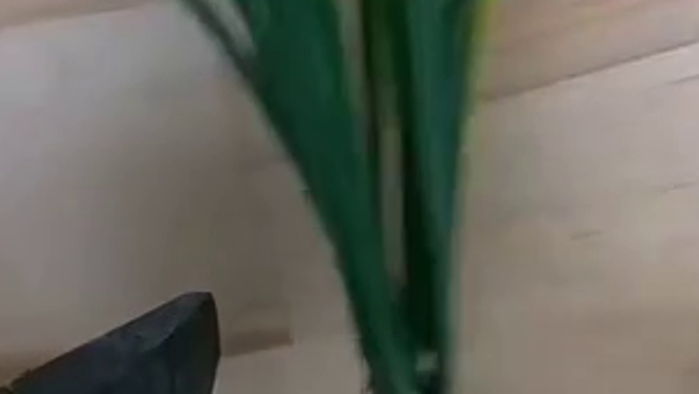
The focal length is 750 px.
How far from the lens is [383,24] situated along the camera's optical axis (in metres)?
0.11

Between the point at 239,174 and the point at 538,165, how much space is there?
0.147 ft

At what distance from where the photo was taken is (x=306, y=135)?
0.361ft

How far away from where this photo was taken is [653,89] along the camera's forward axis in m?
0.11

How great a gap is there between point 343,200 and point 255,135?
0.054ft

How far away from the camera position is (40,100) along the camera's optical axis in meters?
0.12

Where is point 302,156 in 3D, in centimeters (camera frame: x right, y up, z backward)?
(-0.7, 0.6, -11.2)

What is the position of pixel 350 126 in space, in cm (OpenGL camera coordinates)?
(0.0, 1.0, -10.9)

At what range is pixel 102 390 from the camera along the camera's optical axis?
76 millimetres

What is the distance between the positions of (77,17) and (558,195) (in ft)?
0.25

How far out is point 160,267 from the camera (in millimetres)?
119

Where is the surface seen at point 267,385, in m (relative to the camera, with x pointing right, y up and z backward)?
(-0.013, -0.030, -0.121)

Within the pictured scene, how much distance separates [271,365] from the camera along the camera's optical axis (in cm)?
12.0

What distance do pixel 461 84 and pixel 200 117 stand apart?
3.9 centimetres

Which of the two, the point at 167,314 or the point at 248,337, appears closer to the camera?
the point at 167,314

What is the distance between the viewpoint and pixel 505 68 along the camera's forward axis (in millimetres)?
108

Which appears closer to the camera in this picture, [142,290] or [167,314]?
[167,314]

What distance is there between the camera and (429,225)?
0.11m
